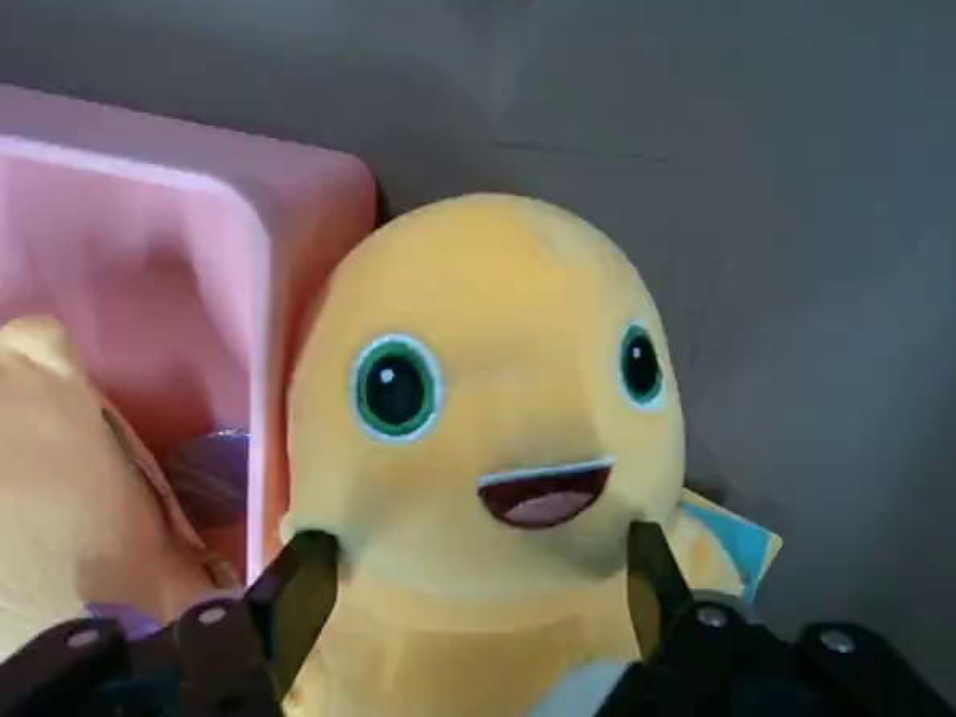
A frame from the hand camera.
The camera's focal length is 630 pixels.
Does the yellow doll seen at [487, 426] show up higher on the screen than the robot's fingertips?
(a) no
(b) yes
(b) yes

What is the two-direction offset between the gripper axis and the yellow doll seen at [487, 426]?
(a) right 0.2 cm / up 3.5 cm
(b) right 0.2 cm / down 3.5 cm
(a) right 0.2 cm / up 3.5 cm

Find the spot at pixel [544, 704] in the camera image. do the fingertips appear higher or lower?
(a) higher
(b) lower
(a) higher

